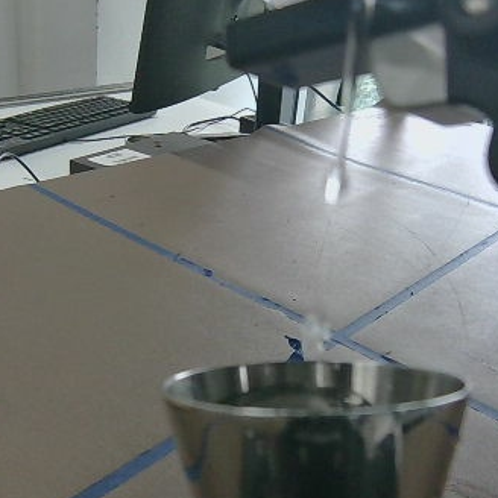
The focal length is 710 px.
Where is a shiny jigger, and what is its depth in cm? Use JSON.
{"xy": [316, 462], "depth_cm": 9.1}
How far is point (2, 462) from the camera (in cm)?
37.8
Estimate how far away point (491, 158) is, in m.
0.098
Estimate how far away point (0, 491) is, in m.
0.359
